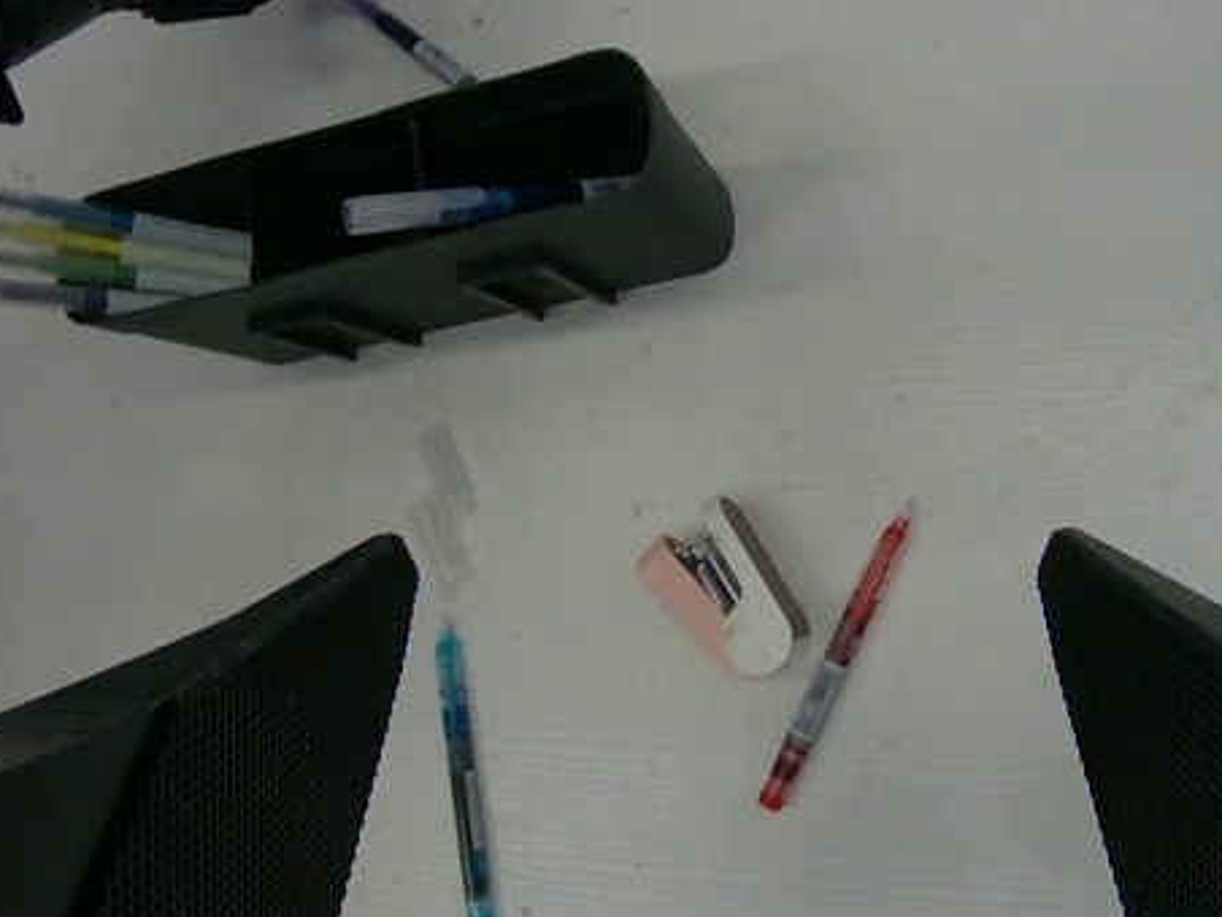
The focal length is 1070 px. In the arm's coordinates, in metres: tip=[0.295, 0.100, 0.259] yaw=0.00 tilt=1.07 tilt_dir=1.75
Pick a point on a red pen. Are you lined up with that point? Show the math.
Red pen: pixel (869, 591)
Spot straight below the gripper: (946, 562)
Gap right in the picture ≈ -0.028 m
Gap up in the picture ≈ -0.010 m
Picture right, in the arm's axes = (cos(yaw), sin(yaw)) = (cos(0.00), sin(0.00)) = (1.000, 0.000)
Picture up, in the arm's axes = (-sin(yaw), cos(yaw)) = (0.000, 1.000)
Move = gap right × picture right + gap up × picture up = -0.028 × (1.000, 0.000) + (-0.010) × (0.000, 1.000) = (-0.028, -0.010) m
Goal = tip + move = (0.295, 0.100) + (-0.028, -0.010) = (0.267, 0.090) m
Distance to move = √((-0.028)² + (-0.010)²) = 0.030 m
Lined up (within 0.02 m)? 0.030 ≥ 0.02, so no
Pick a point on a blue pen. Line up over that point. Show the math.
Blue pen: pixel (450, 655)
Spot straight below the gripper: (946, 562)
Gap right in the picture ≈ -0.200 m
Gap up in the picture ≈ -0.038 m
Picture right, in the arm's axes = (cos(yaw), sin(yaw)) = (cos(0.00), sin(0.00)) = (1.000, 0.000)
Picture up, in the arm's axes = (-sin(yaw), cos(yaw)) = (0.000, 1.000)
Move = gap right × picture right + gap up × picture up = -0.200 × (1.000, 0.000) + (-0.038) × (0.000, 1.000) = (-0.200, -0.038) m
Goal = tip + move = (0.295, 0.100) + (-0.200, -0.038) = (0.095, 0.062) m
Distance to move = √((-0.200)² + (-0.038)²) = 0.204 m
Lined up already (within 0.02 m)? 0.204 ≥ 0.02, so no
